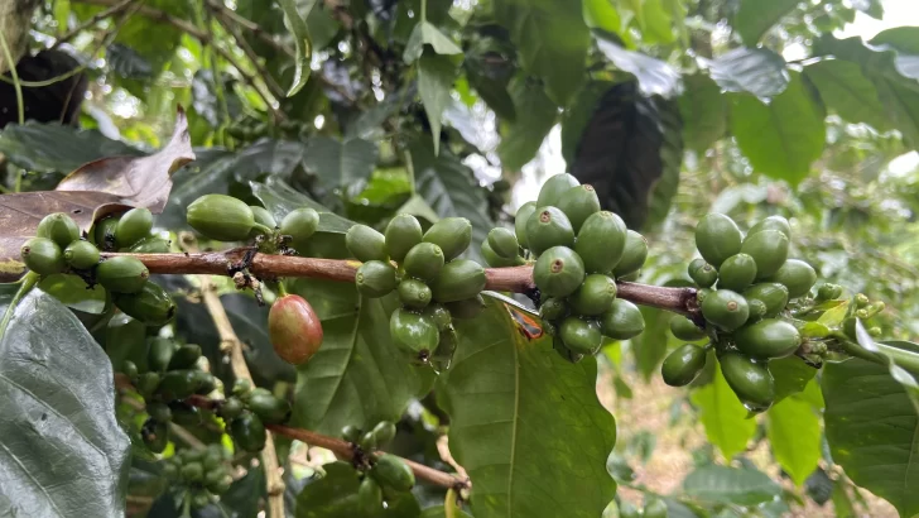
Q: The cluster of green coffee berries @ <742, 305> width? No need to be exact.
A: about 0.04 m
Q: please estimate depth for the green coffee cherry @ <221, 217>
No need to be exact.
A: about 0.18 m
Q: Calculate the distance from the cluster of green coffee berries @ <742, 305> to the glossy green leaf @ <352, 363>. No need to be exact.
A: about 0.12 m
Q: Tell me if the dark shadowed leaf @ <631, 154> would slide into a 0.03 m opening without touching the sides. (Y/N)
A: N
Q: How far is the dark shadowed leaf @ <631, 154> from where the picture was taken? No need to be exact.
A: about 0.39 m
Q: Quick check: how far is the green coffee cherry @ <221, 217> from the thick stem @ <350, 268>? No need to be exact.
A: about 0.03 m
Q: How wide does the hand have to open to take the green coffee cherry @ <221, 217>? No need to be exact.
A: about 0.01 m
